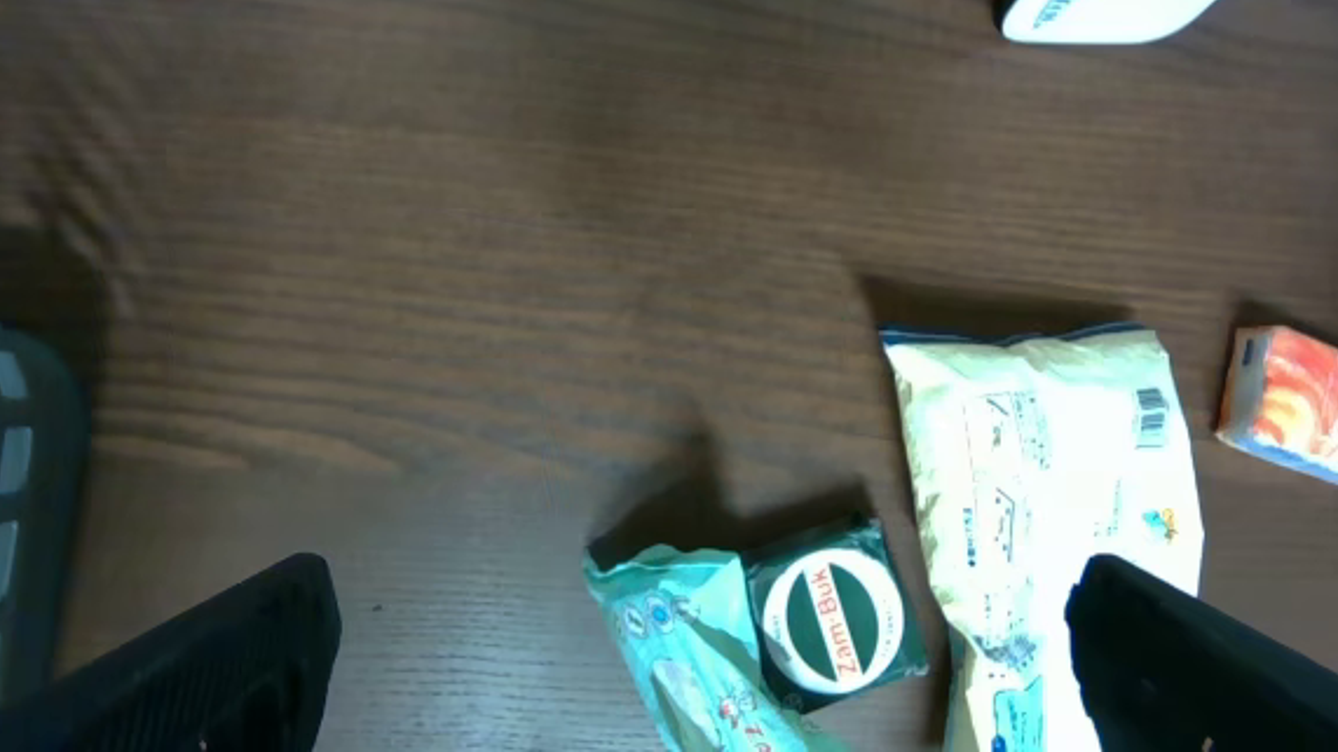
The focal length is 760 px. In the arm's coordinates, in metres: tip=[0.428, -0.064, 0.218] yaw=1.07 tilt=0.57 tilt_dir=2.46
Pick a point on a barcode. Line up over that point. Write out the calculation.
Barcode: pixel (1151, 401)
Where the gripper would land: (630, 470)
Offset right in the picture ≈ 0.200 m
Offset up in the picture ≈ 0.030 m
Picture right, in the arm's axes = (cos(yaw), sin(yaw)) = (cos(1.07), sin(1.07)) = (0.480, 0.877)
Picture up, in the arm's axes = (-sin(yaw), cos(yaw)) = (-0.877, 0.480)
Move = offset right * picture right + offset up * picture up = 0.200 * (0.480, 0.877) + 0.030 * (-0.877, 0.480) = (0.070, 0.190) m
Target = tip + move = (0.428, -0.064) + (0.070, 0.190) = (0.498, 0.126) m
Length of the move = sqrt(0.070^2 + 0.190^2) = 0.202 m
Lined up before moving (within 0.02 m)? 0.202 >= 0.02, so no
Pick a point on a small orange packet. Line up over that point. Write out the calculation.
Small orange packet: pixel (1318, 408)
Where the gripper would land: (630, 470)
Offset right in the picture ≈ 0.284 m
Offset up in the picture ≈ 0.028 m
Picture right, in the arm's axes = (cos(yaw), sin(yaw)) = (cos(1.07), sin(1.07)) = (0.480, 0.877)
Picture up, in the arm's axes = (-sin(yaw), cos(yaw)) = (-0.877, 0.480)
Move = offset right * picture right + offset up * picture up = 0.284 * (0.480, 0.877) + 0.028 * (-0.877, 0.480) = (0.112, 0.263) m
Target = tip + move = (0.428, -0.064) + (0.112, 0.263) = (0.540, 0.199) m
Length of the move = sqrt(0.112^2 + 0.263^2) = 0.286 m
Lined up before moving (within 0.02 m)? 0.286 >= 0.02, so no
